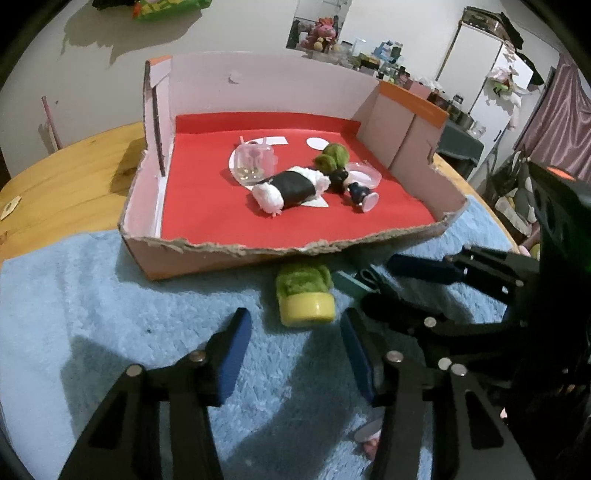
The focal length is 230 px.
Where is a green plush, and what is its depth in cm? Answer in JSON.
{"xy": [296, 279], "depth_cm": 11.9}
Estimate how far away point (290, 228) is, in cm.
16.4
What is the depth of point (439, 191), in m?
0.206
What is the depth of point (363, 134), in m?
0.300
